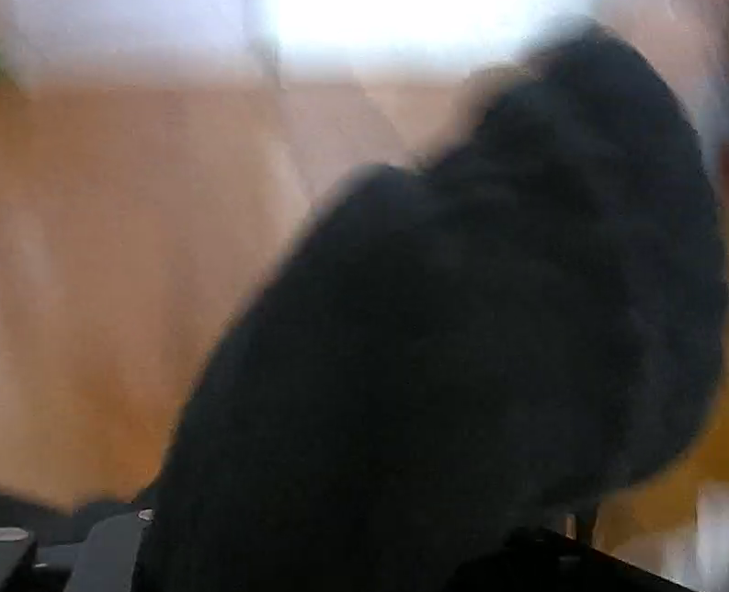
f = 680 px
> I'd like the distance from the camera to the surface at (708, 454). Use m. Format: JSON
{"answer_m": 0.441}
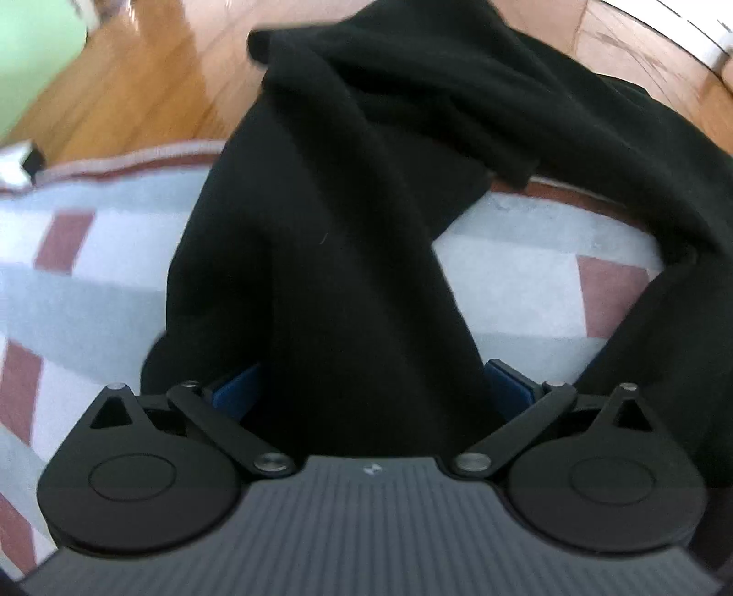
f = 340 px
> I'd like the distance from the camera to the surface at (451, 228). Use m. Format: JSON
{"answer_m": 0.185}
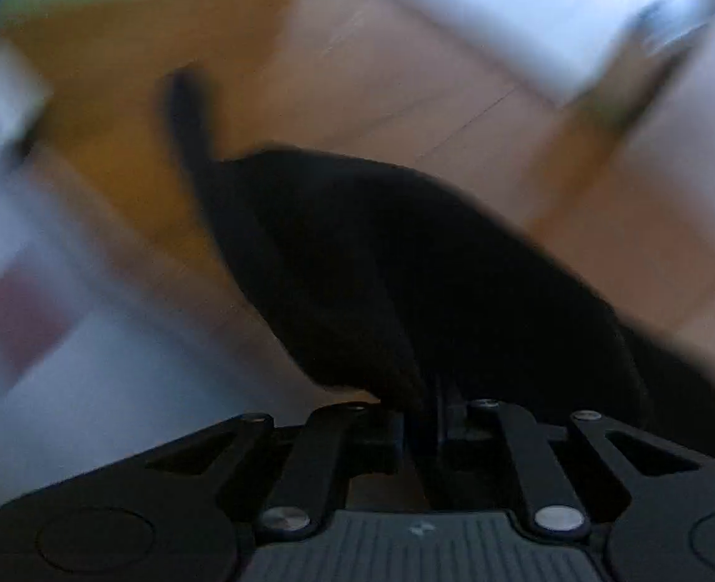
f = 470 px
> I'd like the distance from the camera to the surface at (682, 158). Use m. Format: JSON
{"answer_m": 0.931}
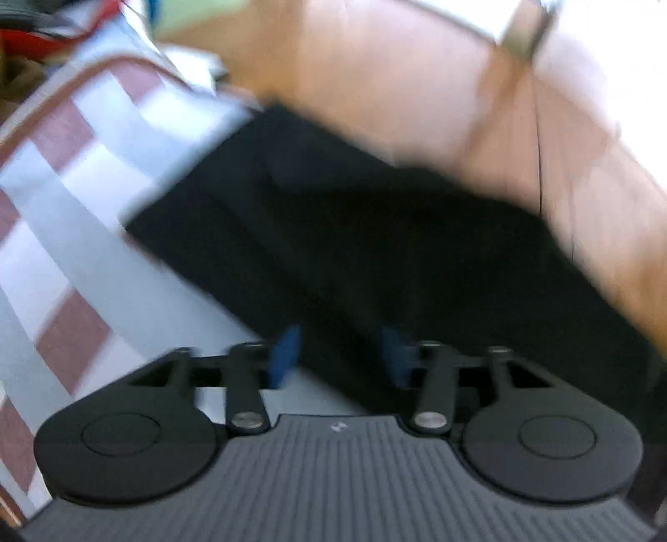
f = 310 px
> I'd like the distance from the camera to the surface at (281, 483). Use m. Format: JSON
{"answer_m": 0.046}
